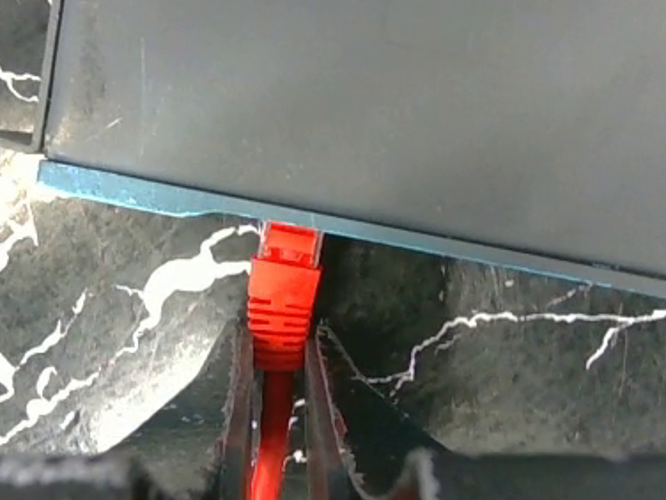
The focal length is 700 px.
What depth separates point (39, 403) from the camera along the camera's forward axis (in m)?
0.16

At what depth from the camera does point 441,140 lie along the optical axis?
0.10 m

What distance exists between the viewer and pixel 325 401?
0.10 metres

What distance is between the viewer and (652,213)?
10.7cm

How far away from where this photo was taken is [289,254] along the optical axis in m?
0.12

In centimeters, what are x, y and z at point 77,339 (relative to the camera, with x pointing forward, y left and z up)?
(15.4, 5.8, -2.0)

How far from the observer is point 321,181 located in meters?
0.10

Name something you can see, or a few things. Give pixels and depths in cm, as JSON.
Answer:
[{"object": "switch", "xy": [463, 9], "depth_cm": 9.8}, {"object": "red plug", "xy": [287, 279], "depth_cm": 12.6}]

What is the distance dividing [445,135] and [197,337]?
0.259 feet

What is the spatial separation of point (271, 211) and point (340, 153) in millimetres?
14

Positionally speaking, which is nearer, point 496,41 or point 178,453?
point 178,453

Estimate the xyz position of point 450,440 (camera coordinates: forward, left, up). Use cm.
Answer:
(15.5, -2.6, -4.2)

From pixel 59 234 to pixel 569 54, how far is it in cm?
11.0

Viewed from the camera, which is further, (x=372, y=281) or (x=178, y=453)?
(x=372, y=281)

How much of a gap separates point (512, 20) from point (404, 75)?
0.054ft

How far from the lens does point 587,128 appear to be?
4.05 inches

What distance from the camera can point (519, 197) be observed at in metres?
0.10
